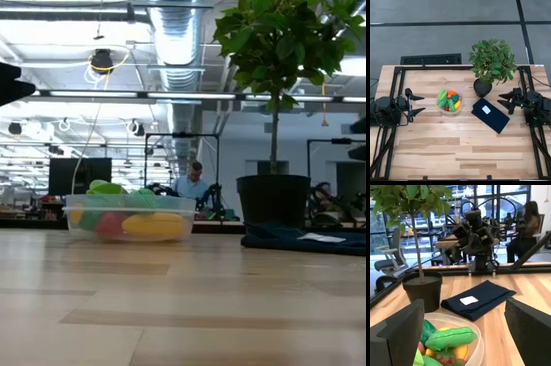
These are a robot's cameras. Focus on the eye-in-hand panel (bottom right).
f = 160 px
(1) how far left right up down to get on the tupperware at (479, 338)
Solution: right: 4.5 cm, then down: 14.1 cm
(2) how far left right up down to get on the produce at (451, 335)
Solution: left: 0.4 cm, then down: 13.6 cm
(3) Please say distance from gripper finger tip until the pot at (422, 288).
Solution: about 33.2 cm
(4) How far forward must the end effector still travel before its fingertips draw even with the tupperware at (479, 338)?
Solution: about 13.2 cm
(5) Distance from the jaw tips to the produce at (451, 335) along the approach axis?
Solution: about 13.2 cm
